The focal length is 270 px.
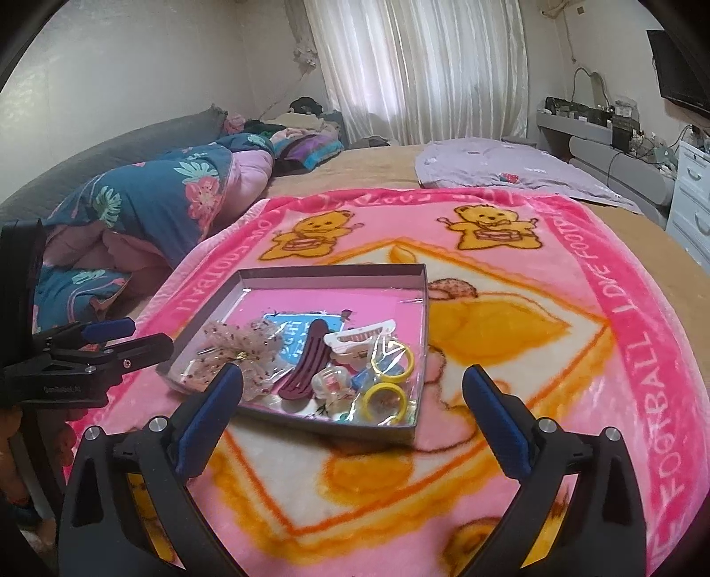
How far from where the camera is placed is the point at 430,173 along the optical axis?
2.627 feet

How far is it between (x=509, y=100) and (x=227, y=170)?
2666 mm

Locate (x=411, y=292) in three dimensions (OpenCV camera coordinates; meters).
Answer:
(0.081, 0.001, 0.363)

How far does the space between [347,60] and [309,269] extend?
267.9 centimetres

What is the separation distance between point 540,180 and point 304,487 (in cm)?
89.9

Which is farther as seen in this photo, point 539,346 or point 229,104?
point 229,104

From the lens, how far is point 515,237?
42.9 cm

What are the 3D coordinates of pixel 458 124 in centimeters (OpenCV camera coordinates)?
(102.5, -160.4, 211.6)

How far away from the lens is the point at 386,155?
1.23m

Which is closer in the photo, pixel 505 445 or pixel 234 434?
pixel 505 445

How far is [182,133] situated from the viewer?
4.413 ft

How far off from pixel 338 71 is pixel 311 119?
25.47 inches

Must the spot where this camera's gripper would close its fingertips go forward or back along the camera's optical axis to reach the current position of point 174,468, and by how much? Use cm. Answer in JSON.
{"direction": "back", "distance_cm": 7.7}

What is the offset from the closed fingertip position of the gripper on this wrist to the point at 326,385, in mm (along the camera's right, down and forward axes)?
(-23, 44, 93)

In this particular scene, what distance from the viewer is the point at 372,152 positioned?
4.461 ft

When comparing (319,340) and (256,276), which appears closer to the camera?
(319,340)

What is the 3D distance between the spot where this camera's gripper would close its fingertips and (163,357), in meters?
0.12

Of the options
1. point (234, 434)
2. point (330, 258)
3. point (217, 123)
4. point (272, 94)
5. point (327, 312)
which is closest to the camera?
point (234, 434)

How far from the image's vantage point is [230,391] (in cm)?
9.6

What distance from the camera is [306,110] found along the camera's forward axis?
223.2cm

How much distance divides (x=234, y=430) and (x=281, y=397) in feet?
0.22

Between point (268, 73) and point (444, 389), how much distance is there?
316.3 cm

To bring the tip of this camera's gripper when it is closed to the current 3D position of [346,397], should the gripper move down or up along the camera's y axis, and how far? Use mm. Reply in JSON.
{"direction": "down", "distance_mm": 57}

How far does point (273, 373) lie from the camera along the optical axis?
27.2cm

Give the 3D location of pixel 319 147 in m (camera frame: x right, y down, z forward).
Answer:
(-0.176, -0.777, 1.311)

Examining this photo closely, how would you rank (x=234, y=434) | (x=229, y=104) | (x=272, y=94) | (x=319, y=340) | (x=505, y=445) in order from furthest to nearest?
(x=272, y=94)
(x=229, y=104)
(x=319, y=340)
(x=234, y=434)
(x=505, y=445)

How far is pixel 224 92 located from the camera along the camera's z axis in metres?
1.80
